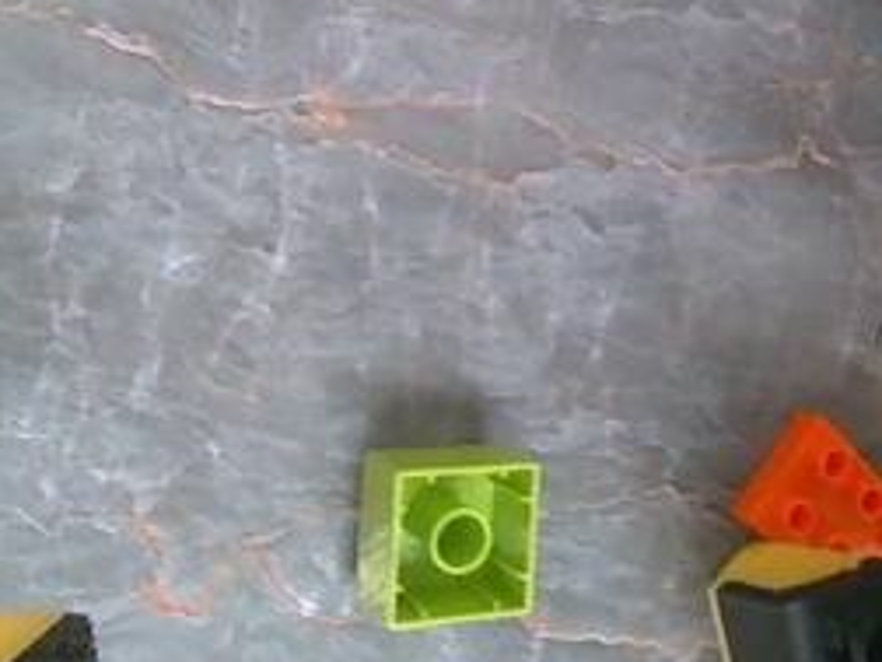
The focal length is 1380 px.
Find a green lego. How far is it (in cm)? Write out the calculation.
Pixel: (449, 537)
Endpoints: (358, 537), (540, 537)
Size in pixels = 540 − 358 = 182 px
True size ≈ 3.7 cm
Depth = focal length × true size / size in pixels = 1380 × 3.7 / 182 = 28.1 cm
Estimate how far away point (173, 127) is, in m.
0.269
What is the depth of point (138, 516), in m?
0.268
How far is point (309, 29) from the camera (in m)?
0.281
